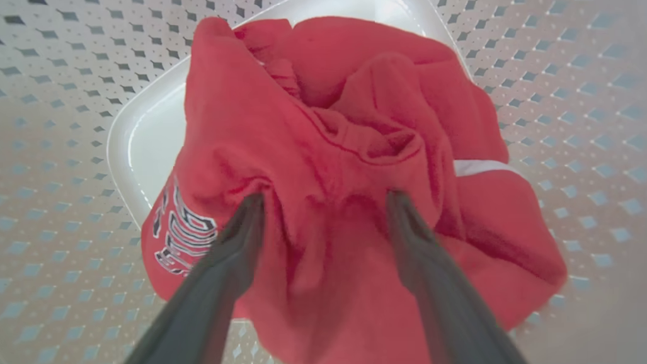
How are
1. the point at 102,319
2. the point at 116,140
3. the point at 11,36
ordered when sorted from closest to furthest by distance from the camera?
the point at 11,36 < the point at 102,319 < the point at 116,140

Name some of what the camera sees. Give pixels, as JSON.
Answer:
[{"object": "striped garment", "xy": [498, 229]}, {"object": "lettered garment", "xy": [234, 153]}]

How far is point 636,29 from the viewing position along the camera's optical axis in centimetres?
11.4

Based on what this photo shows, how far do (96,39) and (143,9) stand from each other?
2.8 centimetres

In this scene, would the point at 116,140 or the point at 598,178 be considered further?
the point at 116,140

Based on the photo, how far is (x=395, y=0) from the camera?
21.1 cm

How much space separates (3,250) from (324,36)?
7.20 inches

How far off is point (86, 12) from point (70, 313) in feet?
0.470

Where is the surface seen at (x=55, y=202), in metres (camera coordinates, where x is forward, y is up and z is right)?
(0.165, -0.011, -0.143)

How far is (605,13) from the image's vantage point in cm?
12.2

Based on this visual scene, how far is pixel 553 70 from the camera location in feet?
0.520

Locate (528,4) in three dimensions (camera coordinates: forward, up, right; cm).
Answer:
(15.4, 9.2, 10.6)

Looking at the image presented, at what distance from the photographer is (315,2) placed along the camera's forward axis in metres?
0.208

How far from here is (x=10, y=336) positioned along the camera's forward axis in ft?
0.414

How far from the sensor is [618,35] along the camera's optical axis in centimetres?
12.1

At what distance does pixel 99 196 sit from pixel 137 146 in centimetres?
4.7

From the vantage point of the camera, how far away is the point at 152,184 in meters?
0.228

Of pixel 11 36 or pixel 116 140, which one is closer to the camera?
pixel 11 36
